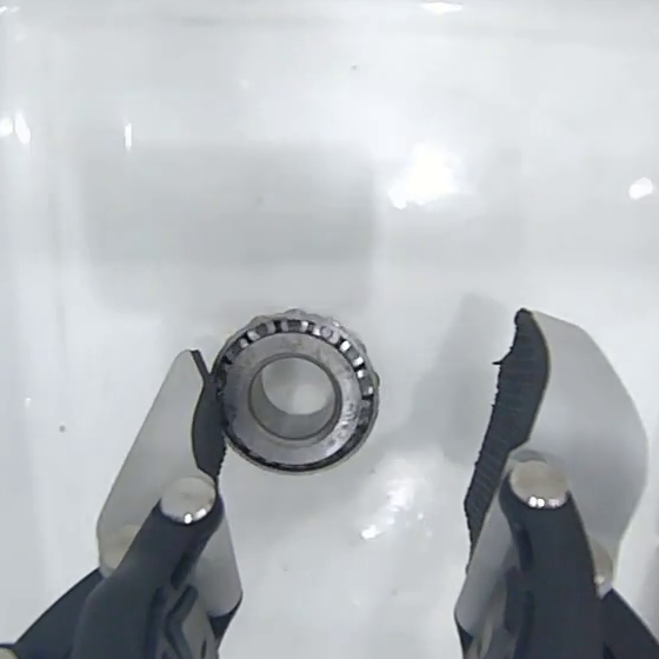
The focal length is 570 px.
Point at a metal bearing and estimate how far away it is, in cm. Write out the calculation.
Pixel: (271, 434)
Opposite edges: (280, 313), (317, 469)
Span in the image = sqrt((317 - 280)^2 + (469 - 313)^2) = 160 px
Real span ≈ 3.5 cm
Depth = focal length * real span / span in the image = 570 * 3.5 / 160 = 12.5 cm
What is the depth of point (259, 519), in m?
0.15
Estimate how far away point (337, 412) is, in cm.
12.3
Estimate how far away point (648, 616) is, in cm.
15.1
